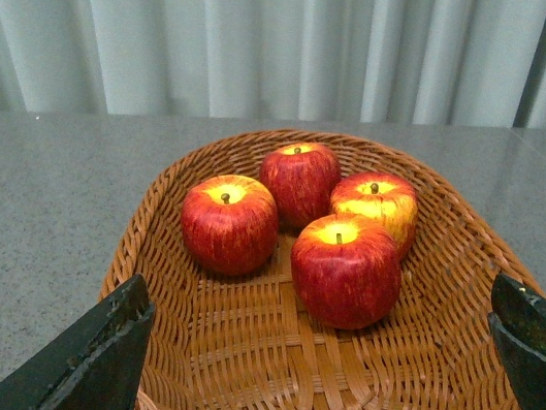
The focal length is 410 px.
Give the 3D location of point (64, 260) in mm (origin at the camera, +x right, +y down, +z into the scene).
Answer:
(-174, 47, 345)

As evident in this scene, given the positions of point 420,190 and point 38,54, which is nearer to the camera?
point 420,190

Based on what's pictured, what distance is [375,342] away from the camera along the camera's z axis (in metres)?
0.264

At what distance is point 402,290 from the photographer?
11.99 inches

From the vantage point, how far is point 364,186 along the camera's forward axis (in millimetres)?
311

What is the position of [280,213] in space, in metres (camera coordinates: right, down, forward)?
(0.006, 0.007, 0.340)

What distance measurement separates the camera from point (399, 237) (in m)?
0.291

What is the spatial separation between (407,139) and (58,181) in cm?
45.6

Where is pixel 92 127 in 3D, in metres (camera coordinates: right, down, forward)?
(-0.268, -0.115, 0.607)

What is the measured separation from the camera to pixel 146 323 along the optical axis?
96 mm

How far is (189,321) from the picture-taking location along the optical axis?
0.891 ft

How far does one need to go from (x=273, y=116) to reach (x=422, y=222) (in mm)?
411

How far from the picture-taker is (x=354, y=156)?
39.8cm

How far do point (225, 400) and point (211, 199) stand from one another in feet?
0.418

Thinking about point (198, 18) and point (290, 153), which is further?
point (198, 18)

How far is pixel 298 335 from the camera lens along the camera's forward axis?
0.884 ft

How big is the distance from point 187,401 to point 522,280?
0.197 m

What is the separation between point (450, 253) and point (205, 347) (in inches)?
7.03

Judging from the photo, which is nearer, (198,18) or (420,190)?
(420,190)

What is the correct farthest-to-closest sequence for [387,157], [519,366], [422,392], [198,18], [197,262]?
1. [198,18]
2. [387,157]
3. [197,262]
4. [422,392]
5. [519,366]

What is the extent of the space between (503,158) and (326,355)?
418mm

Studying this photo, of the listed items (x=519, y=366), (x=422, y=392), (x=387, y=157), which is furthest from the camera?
(x=387, y=157)

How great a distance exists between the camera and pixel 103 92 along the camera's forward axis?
2.176 ft
